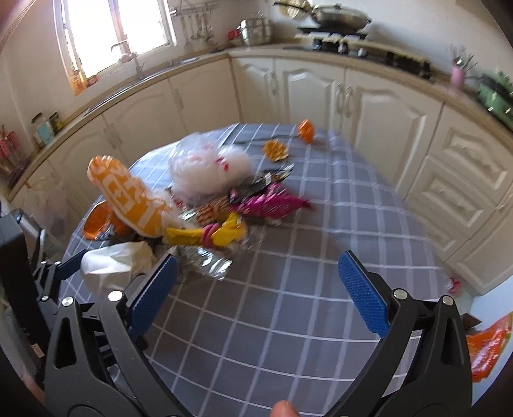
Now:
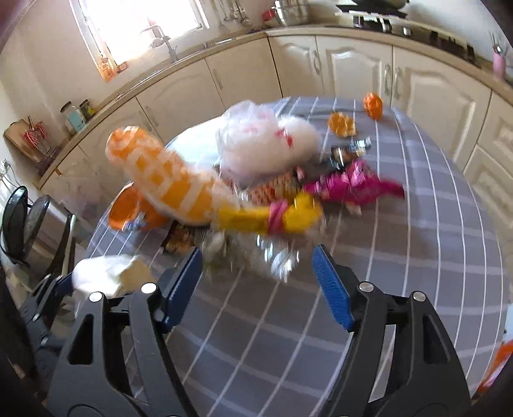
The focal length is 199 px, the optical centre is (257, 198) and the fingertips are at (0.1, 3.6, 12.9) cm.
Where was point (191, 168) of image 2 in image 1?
[149, 193]
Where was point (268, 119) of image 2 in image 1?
[210, 149]
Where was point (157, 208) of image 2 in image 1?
[123, 222]
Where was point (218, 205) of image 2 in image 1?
[166, 224]
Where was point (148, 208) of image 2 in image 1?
[116, 221]
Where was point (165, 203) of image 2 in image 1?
[128, 219]
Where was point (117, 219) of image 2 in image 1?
[91, 231]
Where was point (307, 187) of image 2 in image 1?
[236, 207]
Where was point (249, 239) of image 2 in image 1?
[193, 249]
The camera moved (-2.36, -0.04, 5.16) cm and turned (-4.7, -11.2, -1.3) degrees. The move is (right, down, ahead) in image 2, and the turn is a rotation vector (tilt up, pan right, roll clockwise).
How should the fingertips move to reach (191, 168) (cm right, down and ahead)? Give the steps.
Match in image 1: (149, 193)
Lens distortion: too large to triangulate
Depth by eye ≈ 16.7 cm
Right of the camera ≈ -5.9 cm
Down from the camera ≈ -2.6 cm
From the fingertips = (right, down, depth) − fingertips = (-5.9, -2.6, 16.7) − (0.1, 3.6, 12.9) = (-6.0, -6.2, 3.8) cm
Between the fingers? no
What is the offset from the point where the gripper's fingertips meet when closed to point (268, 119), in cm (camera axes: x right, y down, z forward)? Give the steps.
Match in image 1: (210, 149)
Lens distortion: too large to triangulate
Depth by eye ≈ 21.3 cm
Right of the camera ≈ 1.2 cm
Down from the camera ≈ -9.0 cm
From the fingertips = (right, down, depth) − fingertips = (1.2, -9.0, 21.3) − (0.1, 3.6, 12.9) = (1.1, -12.6, 8.4) cm
Between the fingers? no
